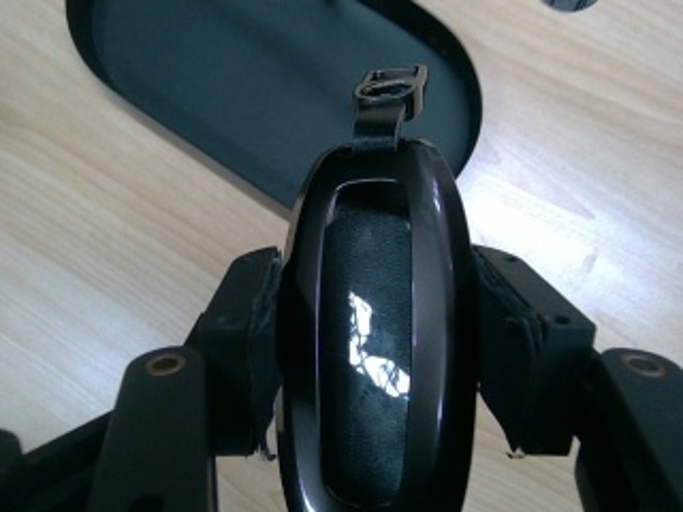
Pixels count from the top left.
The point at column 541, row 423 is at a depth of 7 cm.
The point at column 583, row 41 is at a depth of 31 cm.
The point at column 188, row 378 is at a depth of 6 cm.
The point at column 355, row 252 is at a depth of 9 cm.
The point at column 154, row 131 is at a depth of 33 cm.
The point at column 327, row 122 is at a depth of 32 cm.
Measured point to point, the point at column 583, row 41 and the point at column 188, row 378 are 35 cm apart.
